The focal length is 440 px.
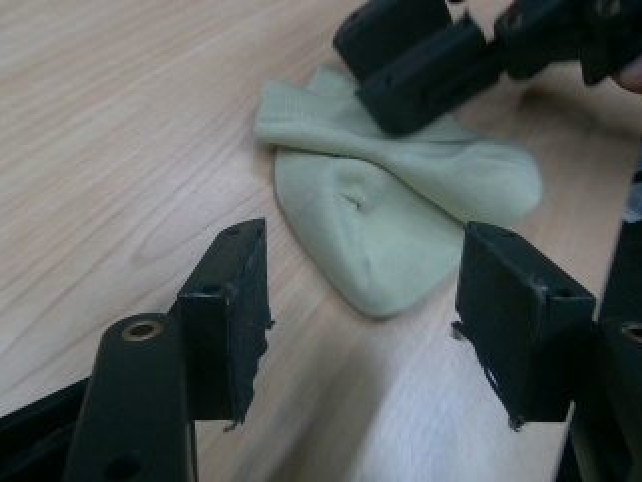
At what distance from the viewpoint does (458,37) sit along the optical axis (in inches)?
5.20

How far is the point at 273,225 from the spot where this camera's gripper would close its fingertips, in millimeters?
38

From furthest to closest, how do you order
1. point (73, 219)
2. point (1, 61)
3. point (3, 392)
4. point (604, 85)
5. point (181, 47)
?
point (604, 85) → point (181, 47) → point (1, 61) → point (73, 219) → point (3, 392)

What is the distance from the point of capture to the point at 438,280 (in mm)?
138

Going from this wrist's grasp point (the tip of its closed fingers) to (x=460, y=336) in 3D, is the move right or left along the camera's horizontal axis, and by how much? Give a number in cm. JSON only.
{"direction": "right", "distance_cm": 3.2}

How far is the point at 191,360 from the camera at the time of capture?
7.0cm

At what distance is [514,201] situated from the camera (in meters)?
0.127

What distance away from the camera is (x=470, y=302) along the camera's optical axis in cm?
9.0

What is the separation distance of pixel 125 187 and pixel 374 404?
0.097 meters

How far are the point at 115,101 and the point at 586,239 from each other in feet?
0.600

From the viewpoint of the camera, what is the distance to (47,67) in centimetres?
15.1

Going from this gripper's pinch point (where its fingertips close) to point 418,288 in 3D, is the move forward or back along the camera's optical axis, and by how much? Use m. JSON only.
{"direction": "forward", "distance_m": 0.021}

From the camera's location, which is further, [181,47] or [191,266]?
[181,47]

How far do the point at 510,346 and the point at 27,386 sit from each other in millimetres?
104

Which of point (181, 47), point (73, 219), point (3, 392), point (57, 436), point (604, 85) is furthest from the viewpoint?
point (604, 85)

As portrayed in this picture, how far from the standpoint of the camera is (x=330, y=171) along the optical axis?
132mm

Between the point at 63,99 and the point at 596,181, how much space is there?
8.44 inches

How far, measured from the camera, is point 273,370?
0.377 feet

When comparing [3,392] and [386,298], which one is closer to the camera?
[3,392]

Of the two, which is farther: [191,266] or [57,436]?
[191,266]

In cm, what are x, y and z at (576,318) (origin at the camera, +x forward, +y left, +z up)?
(6.6, -3.9, -1.2)

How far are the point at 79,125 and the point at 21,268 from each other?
0.052 metres

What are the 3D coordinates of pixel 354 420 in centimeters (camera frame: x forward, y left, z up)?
(11.3, -0.9, -4.7)

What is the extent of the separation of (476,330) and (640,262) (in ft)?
0.541

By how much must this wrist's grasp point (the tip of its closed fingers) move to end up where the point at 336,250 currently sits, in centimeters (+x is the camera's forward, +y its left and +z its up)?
(1.7, 0.6, 0.5)

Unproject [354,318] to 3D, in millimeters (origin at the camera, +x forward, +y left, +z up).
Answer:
(128, -10, -23)

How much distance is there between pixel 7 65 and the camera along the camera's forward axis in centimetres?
14.7
